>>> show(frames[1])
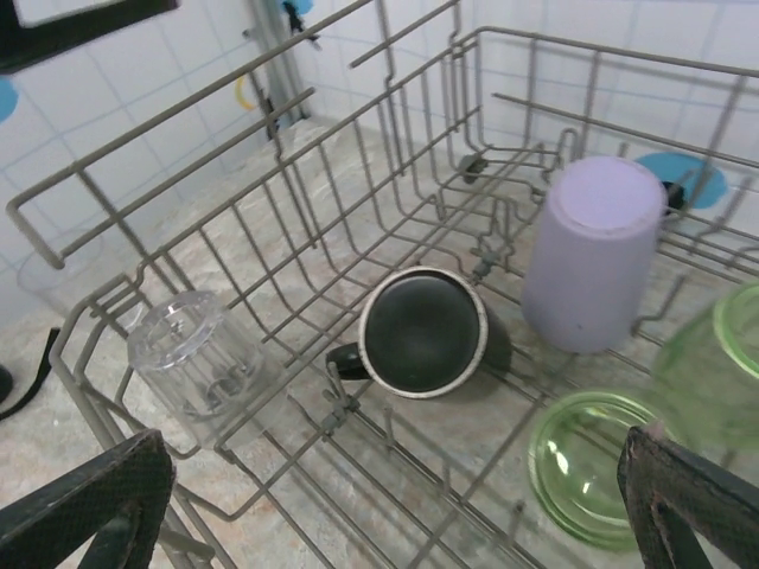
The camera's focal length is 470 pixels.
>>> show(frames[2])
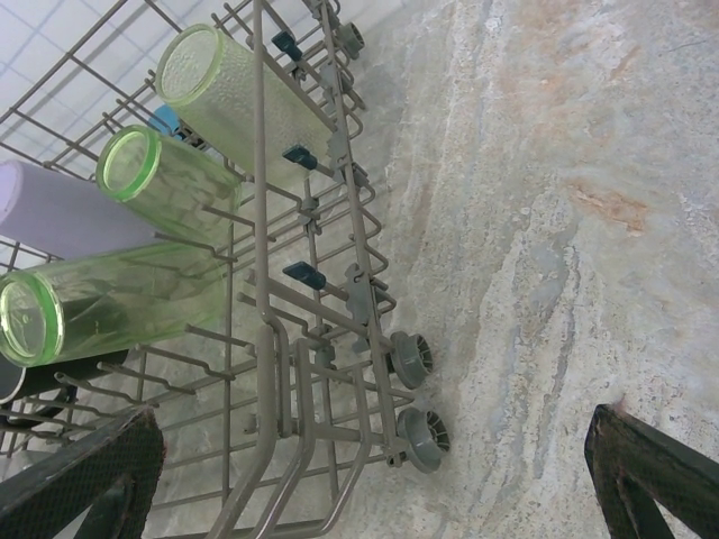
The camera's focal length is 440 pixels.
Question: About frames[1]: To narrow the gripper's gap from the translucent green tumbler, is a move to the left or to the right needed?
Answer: Right

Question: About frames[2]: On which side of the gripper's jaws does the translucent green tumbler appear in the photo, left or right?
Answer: Left

